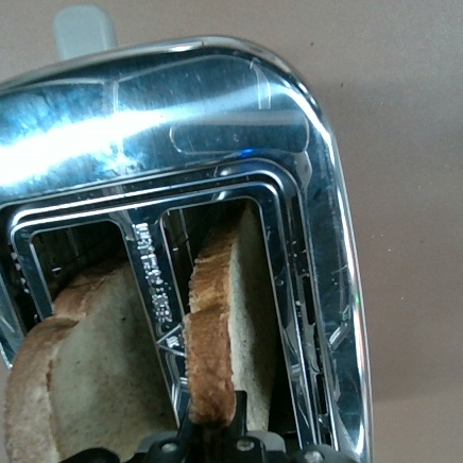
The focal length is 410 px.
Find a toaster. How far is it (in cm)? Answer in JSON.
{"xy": [98, 156], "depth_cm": 14.1}
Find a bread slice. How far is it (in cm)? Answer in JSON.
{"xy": [86, 387], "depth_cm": 14.9}
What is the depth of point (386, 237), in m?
0.333
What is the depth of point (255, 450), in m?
0.115
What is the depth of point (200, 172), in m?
0.141
